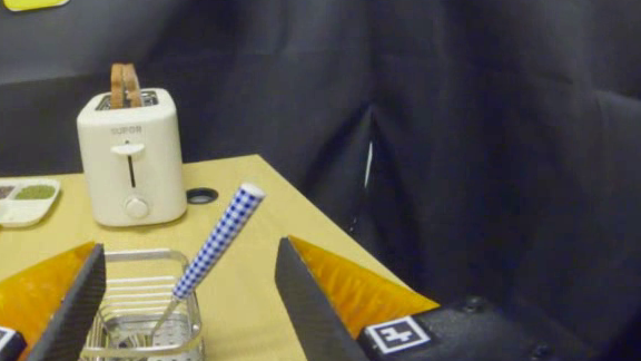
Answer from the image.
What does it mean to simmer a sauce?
Cook it gently just below boiling

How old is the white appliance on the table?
I can't tell its age from the photo.

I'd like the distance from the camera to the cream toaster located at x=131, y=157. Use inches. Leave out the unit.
14.1

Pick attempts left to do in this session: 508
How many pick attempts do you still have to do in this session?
I still have 508 pick attempts to do.

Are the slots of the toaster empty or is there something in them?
They aren't empty, as bread is sticking out of the top.

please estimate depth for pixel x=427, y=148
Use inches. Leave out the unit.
28.4

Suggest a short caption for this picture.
Breakfast setup on a wooden table

